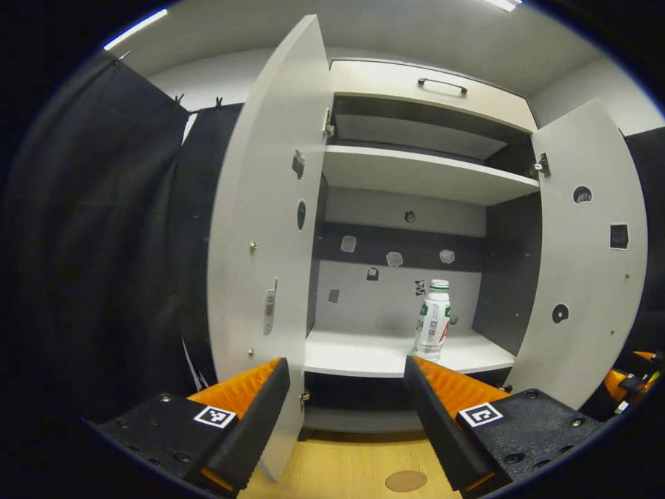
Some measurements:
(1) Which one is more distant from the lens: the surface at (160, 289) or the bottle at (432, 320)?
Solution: The surface at (160, 289).
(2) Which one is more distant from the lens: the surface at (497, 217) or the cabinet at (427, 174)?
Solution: The surface at (497, 217).
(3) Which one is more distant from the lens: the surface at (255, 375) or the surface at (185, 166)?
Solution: The surface at (185, 166).
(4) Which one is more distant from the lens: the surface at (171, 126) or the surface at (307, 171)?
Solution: The surface at (171, 126).
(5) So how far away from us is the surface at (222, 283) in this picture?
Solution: About 142 mm.
